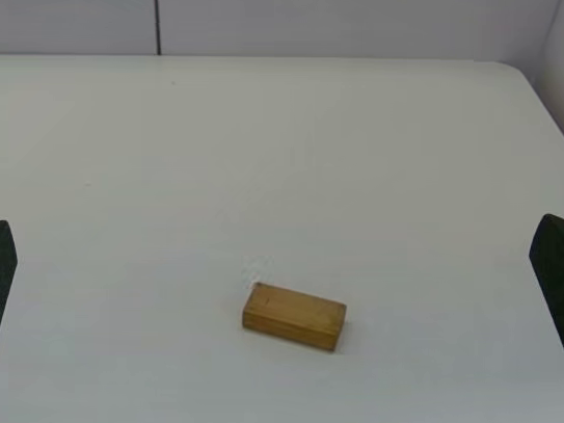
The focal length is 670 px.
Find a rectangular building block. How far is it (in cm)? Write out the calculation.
Location: (288, 314)
Edge pixels: (246, 303), (341, 328)
Apparent span = √((341 − 246)² + (328 − 303)²) = 98 px
Real span ≈ 5.4 cm
Distance = focal length × real span ÷ apparent span = 670 × 5.4 ÷ 98 = 36.9 cm
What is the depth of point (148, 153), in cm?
53.4
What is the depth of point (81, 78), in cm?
63.4
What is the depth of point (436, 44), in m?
0.65
